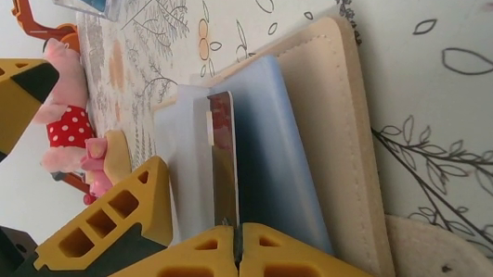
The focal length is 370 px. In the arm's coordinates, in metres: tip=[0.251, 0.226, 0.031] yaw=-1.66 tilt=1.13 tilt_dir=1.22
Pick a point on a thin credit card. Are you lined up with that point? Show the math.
Thin credit card: pixel (224, 158)
Going straight down, the gripper lands at: (300, 226)
Gap right in the picture ≈ -0.013 m
Gap up in the picture ≈ 0.019 m
Picture right, in the arm's axes = (cos(yaw), sin(yaw)) = (cos(-1.66), sin(-1.66)) = (-0.089, -0.996)
Picture up, in the arm's axes = (-sin(yaw), cos(yaw)) = (0.996, -0.089)
Move = gap right × picture right + gap up × picture up = -0.013 × (-0.089, -0.996) + 0.019 × (0.996, -0.089) = (0.020, 0.011) m
Goal = tip + move = (0.251, 0.226) + (0.020, 0.011) = (0.271, 0.237) m
Length of the move = √(0.020² + 0.011²) = 0.023 m
Lined up (within 0.02 m)? 0.023 ≥ 0.02, so no
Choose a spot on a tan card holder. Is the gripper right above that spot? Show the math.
Tan card holder: pixel (334, 121)
Going straight down, the gripper lands at: (300, 226)
Gap right in the picture ≈ 0.014 m
Gap up in the picture ≈ 0.034 m
Picture right, in the arm's axes = (cos(yaw), sin(yaw)) = (cos(-1.66), sin(-1.66)) = (-0.089, -0.996)
Picture up, in the arm's axes = (-sin(yaw), cos(yaw)) = (0.996, -0.089)
Move = gap right × picture right + gap up × picture up = 0.014 × (-0.089, -0.996) + 0.034 × (0.996, -0.089) = (0.033, -0.017) m
Goal = tip + move = (0.251, 0.226) + (0.033, -0.017) = (0.284, 0.209) m
Length of the move = √(0.033² + (-0.017)²) = 0.037 m
Lined up (within 0.02 m)? 0.037 ≥ 0.02, so no
